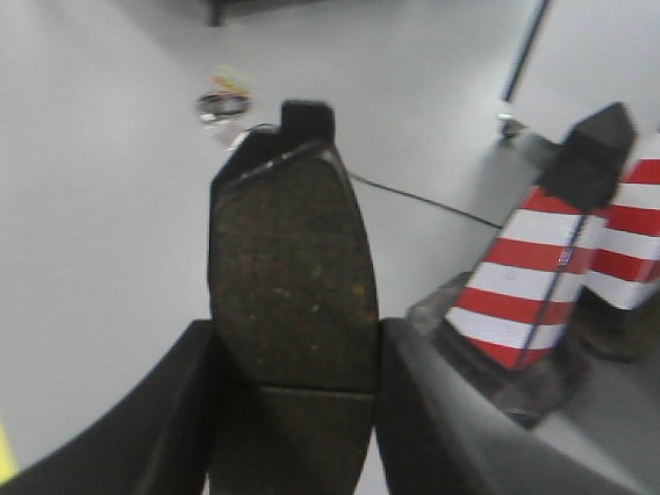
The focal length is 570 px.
From the viewpoint of this photo, the spot at pixel 421,43 is 9.0 feet away.
The range from the camera to the spot at pixel 568,294 is 4.0 feet.
From the camera's viewpoint, the closer of the spot at pixel 109,184 and the spot at pixel 18,454 is the spot at pixel 18,454.
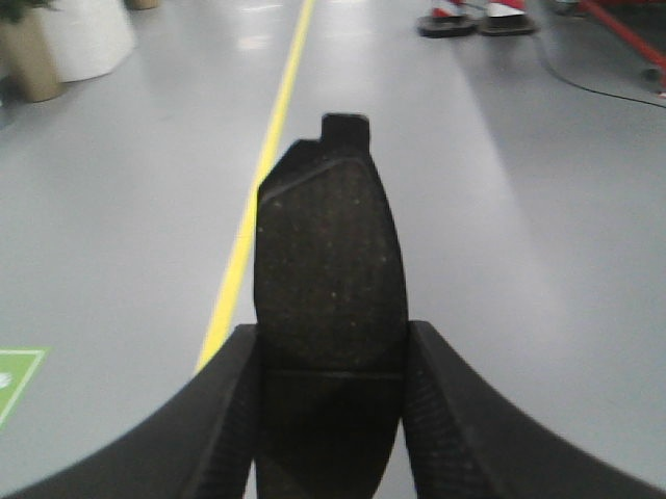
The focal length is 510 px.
From the viewpoint of this photo, the spot at pixel 277,134 is 8.1 feet away.
The range from the camera to the spot at pixel 27,297 is 5.5 feet.
From the camera's viewpoint, the closer of the spot at pixel 519,261 and the spot at pixel 640,391 is the spot at pixel 640,391.
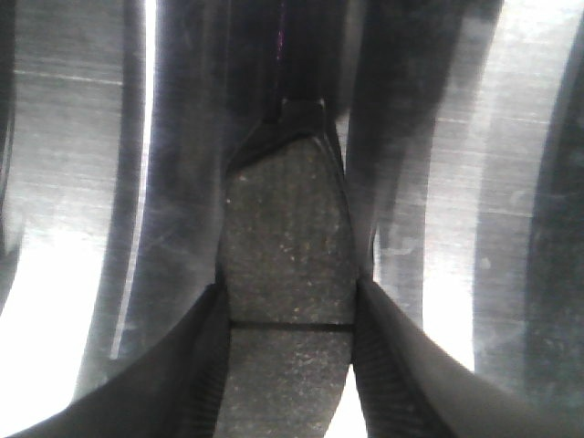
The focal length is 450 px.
From the viewpoint of this photo, the spot at pixel 428,237 is 0.5 feet away.
The range from the camera to the spot at pixel 515,224 is 0.5 feet.
From the camera's viewpoint, the closer of the spot at pixel 123,397 and the spot at pixel 99,214 is the spot at pixel 123,397.
